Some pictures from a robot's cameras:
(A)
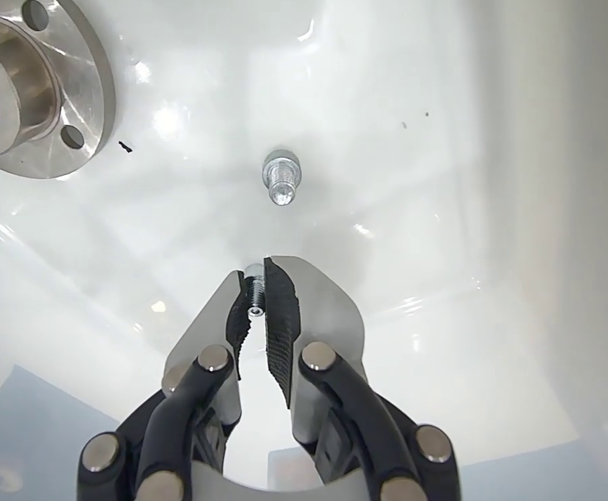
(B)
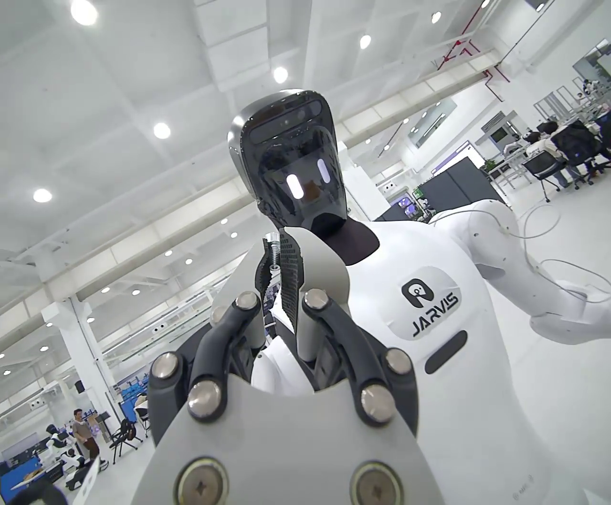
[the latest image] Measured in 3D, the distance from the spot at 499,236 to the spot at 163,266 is 281.8 in.
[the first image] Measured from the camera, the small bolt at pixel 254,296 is 4.8 in away.
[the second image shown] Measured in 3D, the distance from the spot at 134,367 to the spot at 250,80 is 295.5 in.
